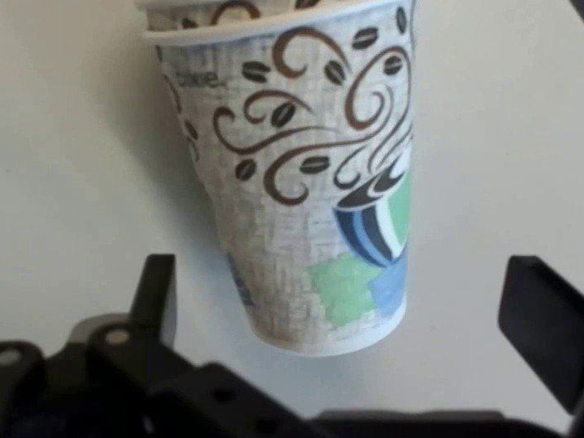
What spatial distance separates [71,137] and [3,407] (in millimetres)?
159

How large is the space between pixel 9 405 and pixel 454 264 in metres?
0.207

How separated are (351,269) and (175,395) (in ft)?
0.368

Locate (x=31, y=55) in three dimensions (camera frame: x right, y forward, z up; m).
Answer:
(-0.099, 0.221, 0.062)

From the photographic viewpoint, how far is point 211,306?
0.257 m

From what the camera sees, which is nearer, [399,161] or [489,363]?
[399,161]

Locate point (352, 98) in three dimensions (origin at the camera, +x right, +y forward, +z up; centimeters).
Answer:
(1.6, 16.6, 3.3)

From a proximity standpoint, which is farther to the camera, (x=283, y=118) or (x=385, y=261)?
(x=385, y=261)

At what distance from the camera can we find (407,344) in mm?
272

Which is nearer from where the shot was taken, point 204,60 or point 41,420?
point 41,420

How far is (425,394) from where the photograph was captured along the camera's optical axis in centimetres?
28.0

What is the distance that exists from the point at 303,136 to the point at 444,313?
13.6 cm

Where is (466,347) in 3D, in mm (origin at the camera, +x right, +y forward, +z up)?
(75, 276, -56)

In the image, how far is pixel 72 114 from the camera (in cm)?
22.9

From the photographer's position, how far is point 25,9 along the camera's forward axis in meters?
0.217

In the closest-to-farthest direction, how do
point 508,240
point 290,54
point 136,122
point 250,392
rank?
1. point 250,392
2. point 290,54
3. point 136,122
4. point 508,240

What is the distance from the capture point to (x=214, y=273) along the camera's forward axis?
0.831ft

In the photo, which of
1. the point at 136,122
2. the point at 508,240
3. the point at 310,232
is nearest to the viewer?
the point at 310,232

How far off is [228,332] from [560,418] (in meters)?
0.156

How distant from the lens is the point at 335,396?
275mm

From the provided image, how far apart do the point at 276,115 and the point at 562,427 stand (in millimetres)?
218

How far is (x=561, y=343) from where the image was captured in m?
0.140

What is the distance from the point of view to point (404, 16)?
0.546ft
